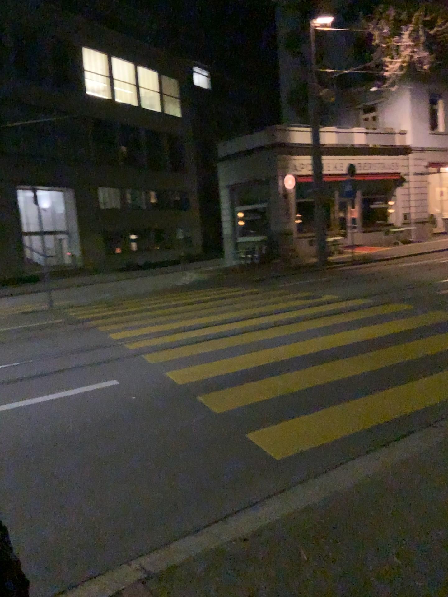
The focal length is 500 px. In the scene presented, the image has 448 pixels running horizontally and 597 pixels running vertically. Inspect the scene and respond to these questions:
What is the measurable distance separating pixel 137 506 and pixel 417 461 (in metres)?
1.95

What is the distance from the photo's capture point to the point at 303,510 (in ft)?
9.77

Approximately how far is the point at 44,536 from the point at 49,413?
2.03 m

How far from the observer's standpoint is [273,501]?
10.4 feet

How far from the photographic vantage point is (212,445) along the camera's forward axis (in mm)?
4066

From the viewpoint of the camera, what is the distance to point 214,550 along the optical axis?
2.63 metres

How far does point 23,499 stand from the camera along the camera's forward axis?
3.41m

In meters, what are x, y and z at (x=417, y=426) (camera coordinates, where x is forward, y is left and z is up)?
(4.14, -1.61, -1.12)

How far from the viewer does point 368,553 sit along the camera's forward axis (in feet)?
8.18

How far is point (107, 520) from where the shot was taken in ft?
10.3

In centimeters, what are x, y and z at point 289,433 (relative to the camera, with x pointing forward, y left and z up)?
(416, -55, -118)

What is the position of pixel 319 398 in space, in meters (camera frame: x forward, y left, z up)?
(4.84, -0.94, -1.04)

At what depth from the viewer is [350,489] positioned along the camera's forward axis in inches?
126

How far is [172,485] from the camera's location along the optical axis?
350 centimetres
